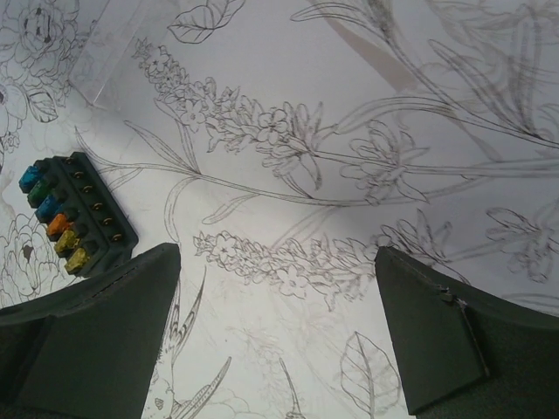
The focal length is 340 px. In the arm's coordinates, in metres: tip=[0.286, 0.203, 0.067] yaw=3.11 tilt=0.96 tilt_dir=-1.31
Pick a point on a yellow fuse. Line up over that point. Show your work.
Yellow fuse: pixel (79, 259)
Going straight down, the gripper lands at: (311, 244)
Gap right in the picture ≈ -0.156 m
Gap up in the picture ≈ -0.013 m
Picture right, in the arm's axes = (cos(yaw), sin(yaw)) = (cos(3.11), sin(3.11)) = (-1.000, 0.032)
Picture up, in the arm's axes = (-sin(yaw), cos(yaw)) = (-0.032, -1.000)
Move = gap right * picture right + gap up * picture up = -0.156 * (-1.000, 0.032) + (-0.013) * (-0.032, -1.000) = (0.156, 0.008) m
New position = tip + move = (0.286, 0.203) + (0.156, 0.008) = (0.442, 0.211) m
Length of the move = sqrt(0.156^2 + 0.008^2) = 0.156 m
Already lined up (within 0.02 m)? 0.156 >= 0.02, so no
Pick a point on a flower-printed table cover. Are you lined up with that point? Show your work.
Flower-printed table cover: pixel (290, 137)
Going straight down, the gripper lands at: (311, 244)
Gap right in the picture ≈ -0.012 m
Gap up in the picture ≈ 0.065 m
Picture right, in the arm's axes = (cos(yaw), sin(yaw)) = (cos(3.11), sin(3.11)) = (-1.000, 0.032)
Picture up, in the arm's axes = (-sin(yaw), cos(yaw)) = (-0.032, -1.000)
Move = gap right * picture right + gap up * picture up = -0.012 * (-1.000, 0.032) + 0.065 * (-0.032, -1.000) = (0.010, -0.065) m
New position = tip + move = (0.286, 0.203) + (0.010, -0.065) = (0.296, 0.138) m
Length of the move = sqrt(0.010^2 + (-0.065)^2) = 0.066 m
Lined up (within 0.02 m)? 0.066 >= 0.02, so no
